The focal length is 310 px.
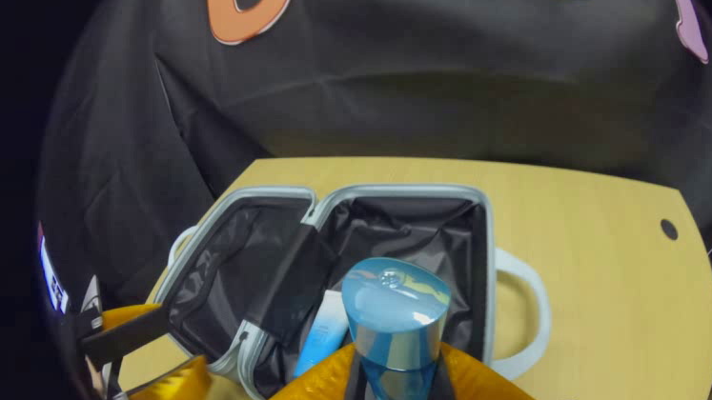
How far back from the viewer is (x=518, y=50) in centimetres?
37.0

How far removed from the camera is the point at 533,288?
0.942 feet

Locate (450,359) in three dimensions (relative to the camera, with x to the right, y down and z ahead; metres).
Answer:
(0.040, 0.080, 0.110)

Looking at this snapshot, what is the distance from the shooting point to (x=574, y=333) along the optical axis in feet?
0.762

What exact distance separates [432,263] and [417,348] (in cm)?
26.8

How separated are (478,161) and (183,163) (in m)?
0.884

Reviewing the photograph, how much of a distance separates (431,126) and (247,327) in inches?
19.35

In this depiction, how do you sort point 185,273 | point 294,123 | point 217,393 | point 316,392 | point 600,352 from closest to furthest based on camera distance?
1. point 316,392
2. point 600,352
3. point 217,393
4. point 185,273
5. point 294,123

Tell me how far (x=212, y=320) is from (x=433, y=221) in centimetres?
34.6

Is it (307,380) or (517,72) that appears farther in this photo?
(517,72)

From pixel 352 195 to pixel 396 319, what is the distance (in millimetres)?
331

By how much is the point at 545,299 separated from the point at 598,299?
0.274 feet

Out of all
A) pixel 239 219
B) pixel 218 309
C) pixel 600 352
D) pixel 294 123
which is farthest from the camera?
pixel 294 123

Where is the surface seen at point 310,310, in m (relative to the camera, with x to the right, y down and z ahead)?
(-0.056, 0.142, 0.321)

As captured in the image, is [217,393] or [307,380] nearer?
[307,380]

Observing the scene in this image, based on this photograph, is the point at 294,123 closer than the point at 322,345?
No

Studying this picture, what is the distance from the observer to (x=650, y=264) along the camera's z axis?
10.20 inches

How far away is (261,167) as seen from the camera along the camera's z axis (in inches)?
28.63

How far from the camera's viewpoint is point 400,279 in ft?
0.330

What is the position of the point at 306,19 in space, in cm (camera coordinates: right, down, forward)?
(-11.7, -41.7, 50.3)

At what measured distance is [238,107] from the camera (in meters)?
0.750

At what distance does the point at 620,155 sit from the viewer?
1.309 ft

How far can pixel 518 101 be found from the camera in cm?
43.5
